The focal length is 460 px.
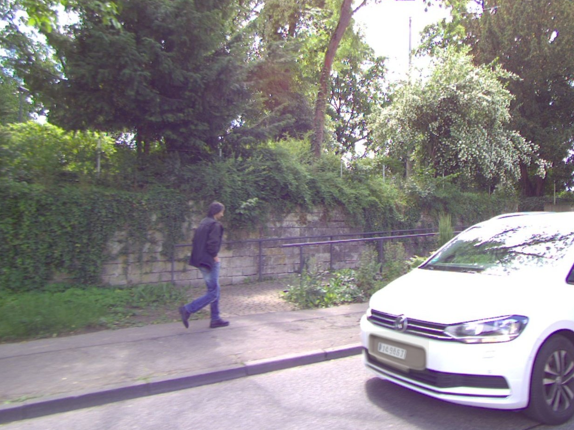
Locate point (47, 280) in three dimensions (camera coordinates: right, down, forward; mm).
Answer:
(-3900, 1027, 7593)

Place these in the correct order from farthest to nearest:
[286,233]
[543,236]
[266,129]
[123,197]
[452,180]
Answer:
[452,180], [266,129], [286,233], [123,197], [543,236]

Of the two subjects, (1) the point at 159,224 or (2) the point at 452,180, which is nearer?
(1) the point at 159,224

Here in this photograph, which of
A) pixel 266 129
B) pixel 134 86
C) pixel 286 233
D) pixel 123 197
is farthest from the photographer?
pixel 266 129

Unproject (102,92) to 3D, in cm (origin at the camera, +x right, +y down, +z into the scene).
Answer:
(-325, -208, 812)

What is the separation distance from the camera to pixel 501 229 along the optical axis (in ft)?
18.4

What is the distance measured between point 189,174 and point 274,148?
230 centimetres

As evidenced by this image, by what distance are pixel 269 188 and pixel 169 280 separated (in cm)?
292

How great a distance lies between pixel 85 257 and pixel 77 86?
9.57ft

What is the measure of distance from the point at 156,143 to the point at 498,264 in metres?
9.22

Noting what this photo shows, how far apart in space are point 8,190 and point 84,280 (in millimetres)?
1842

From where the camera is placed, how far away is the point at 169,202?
8972 millimetres

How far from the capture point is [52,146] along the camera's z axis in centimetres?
864

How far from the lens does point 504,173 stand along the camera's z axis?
599 inches

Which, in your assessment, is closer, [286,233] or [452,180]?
[286,233]

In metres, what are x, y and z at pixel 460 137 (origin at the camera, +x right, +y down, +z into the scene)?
(5.13, -2.20, 13.50)

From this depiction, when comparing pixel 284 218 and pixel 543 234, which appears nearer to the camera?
pixel 543 234

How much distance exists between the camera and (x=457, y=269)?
4083mm

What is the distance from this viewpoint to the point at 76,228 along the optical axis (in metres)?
8.07

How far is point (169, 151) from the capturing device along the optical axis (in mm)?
11108

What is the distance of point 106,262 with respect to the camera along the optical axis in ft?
27.5

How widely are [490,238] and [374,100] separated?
1005cm

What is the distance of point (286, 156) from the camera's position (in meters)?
10.5
